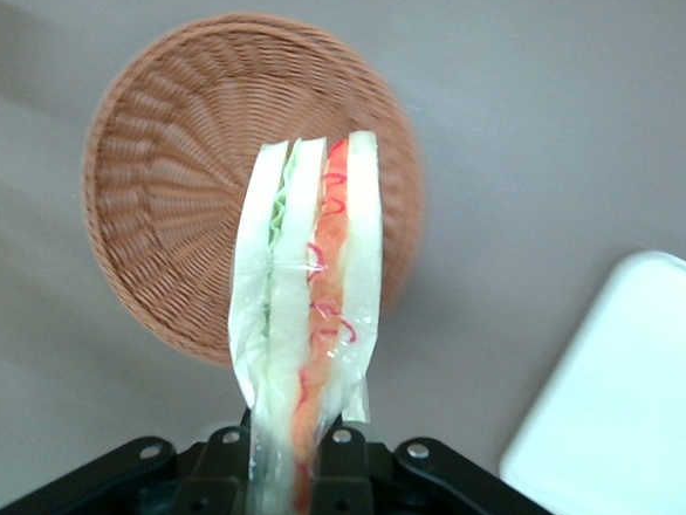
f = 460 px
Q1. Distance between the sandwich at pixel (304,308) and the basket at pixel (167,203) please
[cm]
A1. 33.6 centimetres

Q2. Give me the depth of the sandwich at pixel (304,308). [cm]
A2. 13.6 centimetres

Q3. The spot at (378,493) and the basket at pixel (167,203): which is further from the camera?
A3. the basket at pixel (167,203)

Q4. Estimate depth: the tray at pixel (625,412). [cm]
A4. 42.0 centimetres

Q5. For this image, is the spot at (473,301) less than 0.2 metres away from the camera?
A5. nope

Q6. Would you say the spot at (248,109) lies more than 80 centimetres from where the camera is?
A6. nope

